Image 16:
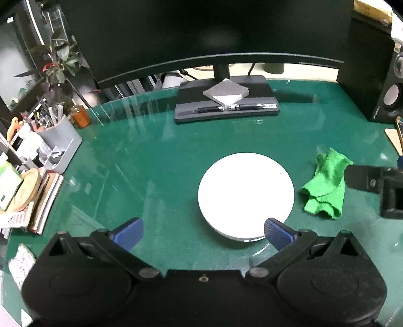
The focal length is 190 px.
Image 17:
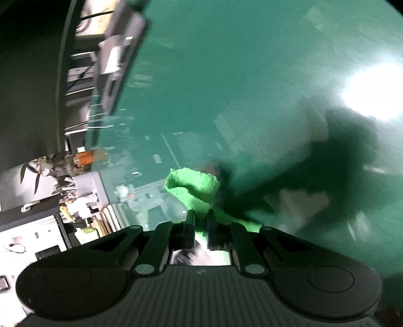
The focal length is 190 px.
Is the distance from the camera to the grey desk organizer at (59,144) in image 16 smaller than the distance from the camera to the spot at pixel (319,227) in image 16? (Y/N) N
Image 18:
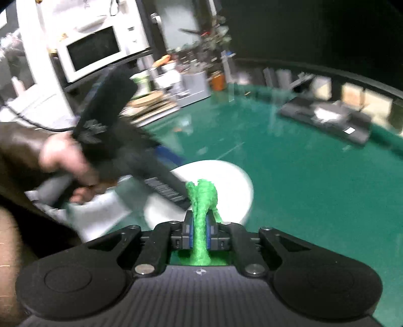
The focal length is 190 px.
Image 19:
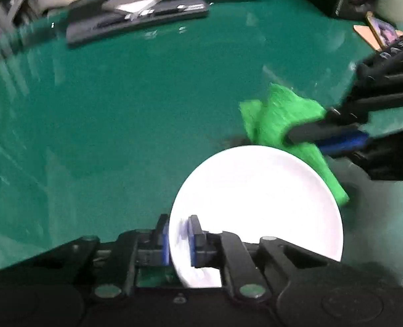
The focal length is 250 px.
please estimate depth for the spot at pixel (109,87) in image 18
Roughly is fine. Close to 12 cm.
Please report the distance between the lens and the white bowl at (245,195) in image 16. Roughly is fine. Its depth is about 21 cm.
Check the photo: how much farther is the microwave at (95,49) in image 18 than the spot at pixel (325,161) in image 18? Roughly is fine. 41 cm behind.
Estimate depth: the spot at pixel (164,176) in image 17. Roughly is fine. I'd estimate 27 cm.
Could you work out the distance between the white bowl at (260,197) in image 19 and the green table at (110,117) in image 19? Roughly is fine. I get 17 cm.
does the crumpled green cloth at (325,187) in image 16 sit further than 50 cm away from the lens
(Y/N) N
